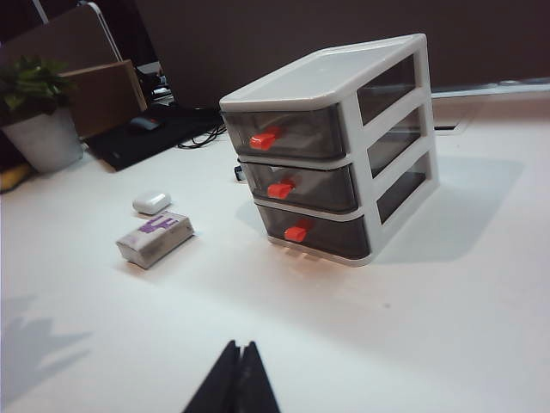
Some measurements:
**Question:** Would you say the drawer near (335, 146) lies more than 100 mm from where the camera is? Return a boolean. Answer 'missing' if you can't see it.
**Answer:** true

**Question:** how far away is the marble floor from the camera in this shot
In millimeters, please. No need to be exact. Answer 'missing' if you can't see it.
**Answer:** missing

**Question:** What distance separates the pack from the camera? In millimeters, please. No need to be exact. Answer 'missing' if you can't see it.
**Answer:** 439

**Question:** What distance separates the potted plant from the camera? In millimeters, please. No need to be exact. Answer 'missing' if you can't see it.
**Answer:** 873

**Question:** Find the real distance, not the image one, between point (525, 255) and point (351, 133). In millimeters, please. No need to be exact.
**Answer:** 163

